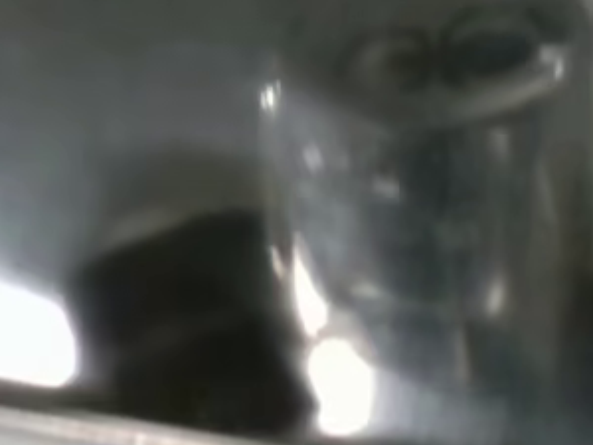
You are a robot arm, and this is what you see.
> camera to the spot at pixel (238,26) longer than camera to the spot at pixel (354,442)?
yes
> What's the as-the-crow-flies distance from the spot at pixel (588,240) to the spot at pixel (234,4)? Tell me briefly.
My estimate is 2 inches.
> The spot at pixel (234,4) is how far from the camera? Tell me briefly.
Looks like 6 inches.
> Is the spot at pixel (588,240) less than 10 inches from the camera?
yes
> How far does the spot at pixel (107,178) lie from the point of view of this shot? Tell me briefly.
It's roughly 5 inches from the lens.
